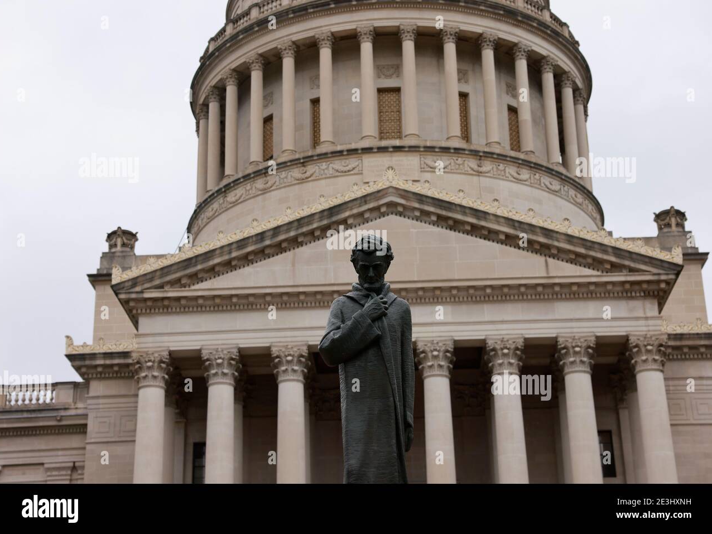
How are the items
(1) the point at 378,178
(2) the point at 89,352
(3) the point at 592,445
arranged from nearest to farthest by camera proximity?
1. (3) the point at 592,445
2. (2) the point at 89,352
3. (1) the point at 378,178

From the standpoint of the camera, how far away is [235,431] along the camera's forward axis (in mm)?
38814

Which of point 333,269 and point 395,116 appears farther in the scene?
point 395,116

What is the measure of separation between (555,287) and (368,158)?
1742cm

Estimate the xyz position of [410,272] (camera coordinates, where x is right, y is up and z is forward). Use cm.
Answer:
(173, -16, 3816)

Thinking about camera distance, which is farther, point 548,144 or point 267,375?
point 548,144

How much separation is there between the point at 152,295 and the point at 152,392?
3.07 meters

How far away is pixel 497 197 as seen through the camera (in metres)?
53.2

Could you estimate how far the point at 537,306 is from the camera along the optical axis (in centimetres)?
3825

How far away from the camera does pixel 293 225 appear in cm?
3872

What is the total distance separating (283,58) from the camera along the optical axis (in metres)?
58.3

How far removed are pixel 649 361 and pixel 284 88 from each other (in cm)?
2594

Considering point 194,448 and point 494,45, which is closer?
point 194,448

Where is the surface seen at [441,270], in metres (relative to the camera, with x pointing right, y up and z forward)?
(2.71, -0.11, 38.31)

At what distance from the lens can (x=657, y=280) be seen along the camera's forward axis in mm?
37714

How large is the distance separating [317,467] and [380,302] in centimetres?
3192

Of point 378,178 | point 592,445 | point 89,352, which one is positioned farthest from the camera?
point 378,178

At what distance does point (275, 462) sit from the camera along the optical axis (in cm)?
4163

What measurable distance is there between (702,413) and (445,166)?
678 inches

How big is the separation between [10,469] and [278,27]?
24889mm

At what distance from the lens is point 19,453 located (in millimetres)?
47412

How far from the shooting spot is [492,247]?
38.7 meters

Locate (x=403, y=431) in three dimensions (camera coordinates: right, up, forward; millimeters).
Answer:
(405, -1393, 10273)
